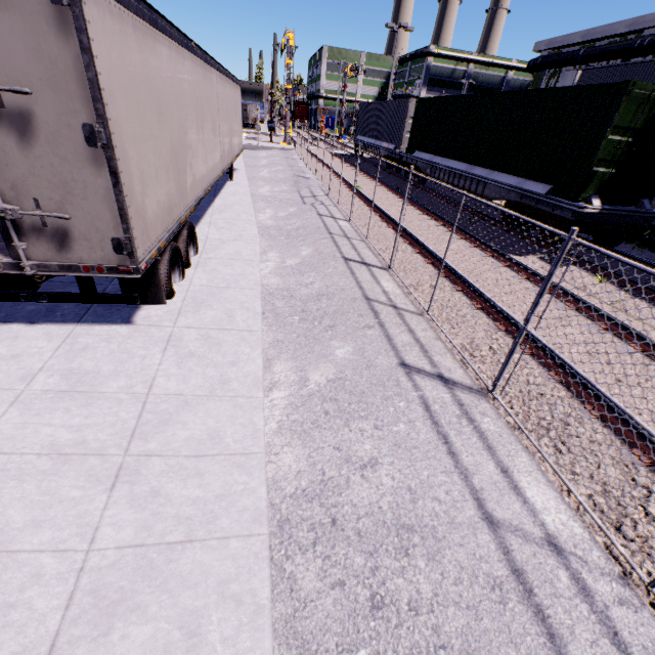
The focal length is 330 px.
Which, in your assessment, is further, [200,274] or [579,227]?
[579,227]

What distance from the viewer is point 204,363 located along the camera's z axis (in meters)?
4.08

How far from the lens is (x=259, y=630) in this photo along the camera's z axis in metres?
2.03

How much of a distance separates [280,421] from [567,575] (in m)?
2.91

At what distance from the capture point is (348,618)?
2312 millimetres

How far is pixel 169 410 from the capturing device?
3.41 metres

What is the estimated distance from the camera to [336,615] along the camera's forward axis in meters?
2.34

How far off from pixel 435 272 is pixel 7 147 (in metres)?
6.95

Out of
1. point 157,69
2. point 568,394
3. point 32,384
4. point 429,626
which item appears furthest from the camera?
point 157,69

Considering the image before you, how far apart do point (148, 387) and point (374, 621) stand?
9.94ft

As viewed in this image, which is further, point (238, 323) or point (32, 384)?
point (238, 323)

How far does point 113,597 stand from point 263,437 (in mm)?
1508

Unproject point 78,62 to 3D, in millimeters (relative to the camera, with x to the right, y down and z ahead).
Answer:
(-2213, -2349, 2908)

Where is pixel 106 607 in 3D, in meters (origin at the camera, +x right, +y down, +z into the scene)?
(-1.38, 1.76, 2.05)

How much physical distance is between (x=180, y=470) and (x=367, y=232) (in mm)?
7866

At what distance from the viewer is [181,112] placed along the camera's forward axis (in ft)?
18.8

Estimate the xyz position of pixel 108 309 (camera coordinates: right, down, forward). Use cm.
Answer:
(-326, -27, 489)

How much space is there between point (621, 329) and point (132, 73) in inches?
321

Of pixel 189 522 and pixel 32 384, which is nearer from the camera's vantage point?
pixel 189 522

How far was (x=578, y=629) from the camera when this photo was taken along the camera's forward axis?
2.32 m

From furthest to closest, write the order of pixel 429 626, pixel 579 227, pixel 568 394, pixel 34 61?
pixel 579 227, pixel 568 394, pixel 34 61, pixel 429 626

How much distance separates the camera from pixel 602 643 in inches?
89.5

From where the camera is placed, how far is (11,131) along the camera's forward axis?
3.12 metres
